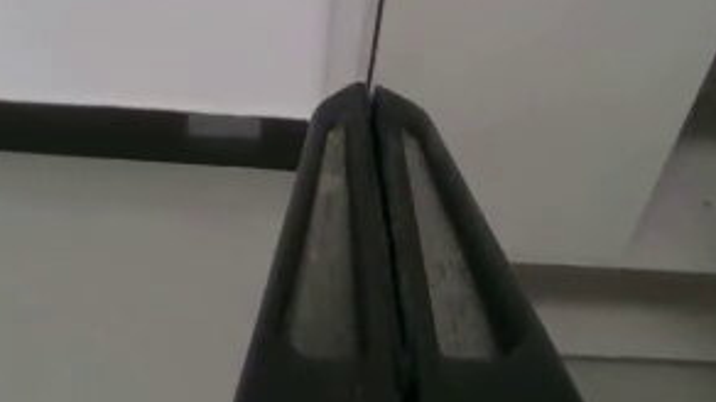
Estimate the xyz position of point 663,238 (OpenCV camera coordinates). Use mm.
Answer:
(308, 37, 837)

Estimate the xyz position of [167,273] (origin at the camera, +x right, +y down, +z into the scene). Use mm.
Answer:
(-211, 78, 873)

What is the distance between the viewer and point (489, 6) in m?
0.587

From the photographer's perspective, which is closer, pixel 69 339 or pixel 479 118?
pixel 479 118

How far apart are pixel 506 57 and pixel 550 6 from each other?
51 mm

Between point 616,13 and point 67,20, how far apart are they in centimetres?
58.7

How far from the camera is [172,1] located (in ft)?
2.831

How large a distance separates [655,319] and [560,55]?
0.432m

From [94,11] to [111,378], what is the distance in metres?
0.398

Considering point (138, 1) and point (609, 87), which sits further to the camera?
point (138, 1)

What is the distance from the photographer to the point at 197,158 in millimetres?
986

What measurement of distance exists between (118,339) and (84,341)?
3.4 centimetres

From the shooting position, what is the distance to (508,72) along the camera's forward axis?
0.629m

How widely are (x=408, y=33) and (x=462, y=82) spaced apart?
0.212 feet

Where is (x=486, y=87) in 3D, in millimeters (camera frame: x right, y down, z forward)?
(100, -91, 636)

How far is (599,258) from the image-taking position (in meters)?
0.786

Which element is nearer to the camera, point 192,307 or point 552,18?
point 552,18

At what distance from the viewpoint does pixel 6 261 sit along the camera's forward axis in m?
0.852

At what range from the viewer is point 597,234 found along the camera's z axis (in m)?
0.761

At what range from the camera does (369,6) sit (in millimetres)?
571

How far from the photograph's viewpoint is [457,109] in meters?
0.647
